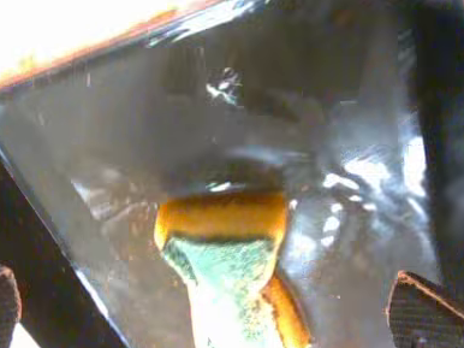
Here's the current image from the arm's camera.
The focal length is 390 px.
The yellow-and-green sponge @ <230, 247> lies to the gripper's right.
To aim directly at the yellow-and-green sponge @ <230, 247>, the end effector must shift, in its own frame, down.
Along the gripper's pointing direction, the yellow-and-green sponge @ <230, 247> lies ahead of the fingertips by 4.7 cm.
